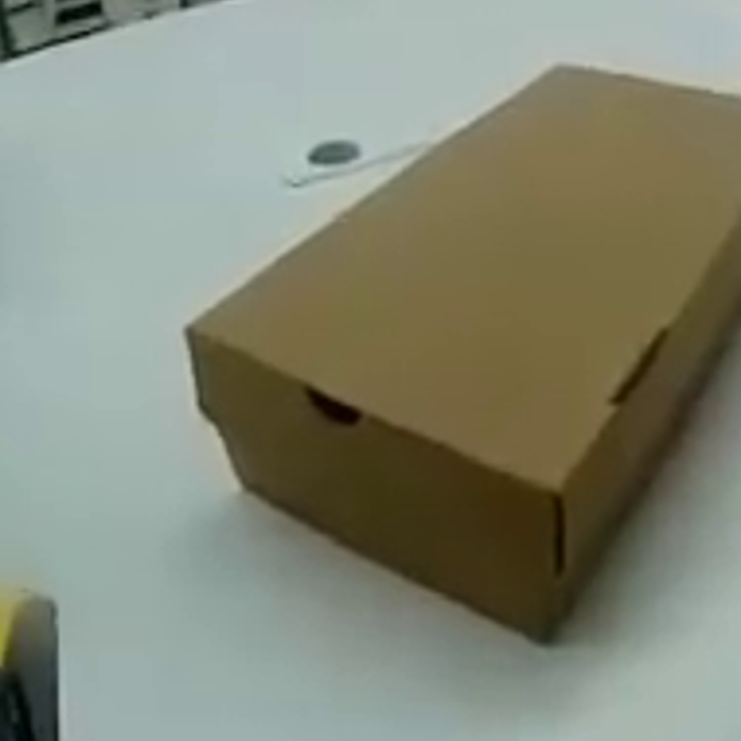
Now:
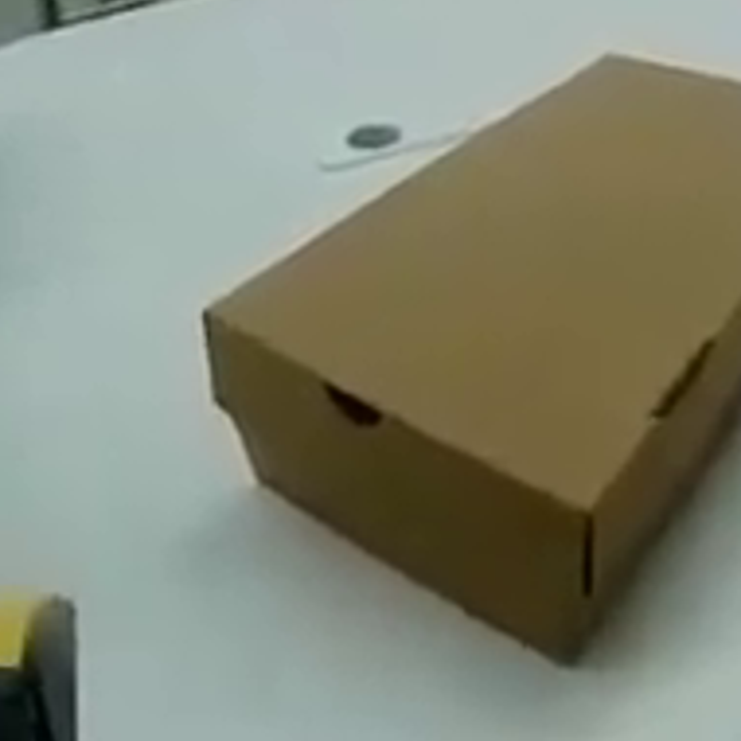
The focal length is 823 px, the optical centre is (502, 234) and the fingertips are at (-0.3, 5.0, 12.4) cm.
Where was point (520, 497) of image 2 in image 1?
[493, 483]
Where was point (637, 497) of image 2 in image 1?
[602, 481]
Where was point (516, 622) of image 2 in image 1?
[494, 603]
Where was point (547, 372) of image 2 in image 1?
[511, 368]
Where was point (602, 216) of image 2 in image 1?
[556, 222]
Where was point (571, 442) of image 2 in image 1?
[538, 428]
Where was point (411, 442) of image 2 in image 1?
[388, 437]
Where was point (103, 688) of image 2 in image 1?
[82, 689]
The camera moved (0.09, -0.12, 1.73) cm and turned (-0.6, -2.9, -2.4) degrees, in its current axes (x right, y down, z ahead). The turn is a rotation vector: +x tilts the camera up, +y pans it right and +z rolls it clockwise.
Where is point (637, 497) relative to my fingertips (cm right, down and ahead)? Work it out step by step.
In image 1: (602, 481)
Lens distortion: too large to triangulate
Estimated depth ≈ 23.5 cm
Right of the camera ≈ 4.0 cm
Down from the camera ≈ 7.8 cm
Offset = (right, down, depth) − fingertips = (4.0, 7.8, 23.5) − (-0.3, 5.0, 12.4) = (4.3, 2.8, 11.1) cm
If I closed now, would that point be between the fingertips? no
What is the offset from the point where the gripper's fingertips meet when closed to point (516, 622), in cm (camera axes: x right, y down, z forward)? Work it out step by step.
In image 1: (494, 603)
Lens distortion: too large to triangulate
Estimated depth ≈ 25.0 cm
Right of the camera ≈ 0.5 cm
Down from the camera ≈ 12.7 cm
Offset = (right, down, depth) − fingertips = (0.5, 12.7, 25.0) − (-0.3, 5.0, 12.4) = (0.8, 7.7, 12.6) cm
If I closed now, would that point be between the fingertips? no
